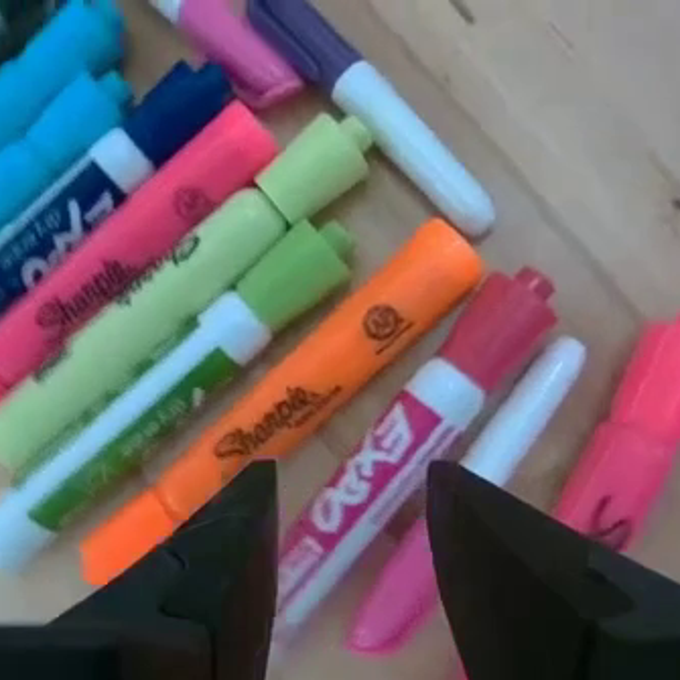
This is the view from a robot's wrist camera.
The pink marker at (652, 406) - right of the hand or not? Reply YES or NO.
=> YES
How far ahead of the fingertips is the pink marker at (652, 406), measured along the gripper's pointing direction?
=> 3.2 centimetres
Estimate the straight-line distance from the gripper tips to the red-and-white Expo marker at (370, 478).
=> 4.0 centimetres
